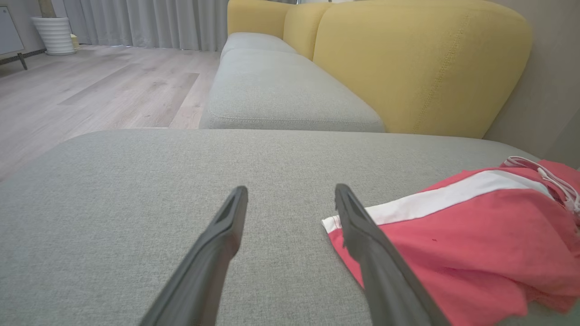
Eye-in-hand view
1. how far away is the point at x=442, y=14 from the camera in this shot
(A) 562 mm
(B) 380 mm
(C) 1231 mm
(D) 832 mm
(A) 562 mm
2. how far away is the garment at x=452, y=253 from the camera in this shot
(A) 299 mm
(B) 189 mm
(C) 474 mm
(B) 189 mm
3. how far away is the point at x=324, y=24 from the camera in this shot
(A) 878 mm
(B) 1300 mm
(B) 1300 mm
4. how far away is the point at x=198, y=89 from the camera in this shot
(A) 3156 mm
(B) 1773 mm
(B) 1773 mm
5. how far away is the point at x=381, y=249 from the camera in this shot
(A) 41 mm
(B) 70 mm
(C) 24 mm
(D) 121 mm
(B) 70 mm
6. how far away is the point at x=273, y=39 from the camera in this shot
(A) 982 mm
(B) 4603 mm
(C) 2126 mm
(C) 2126 mm
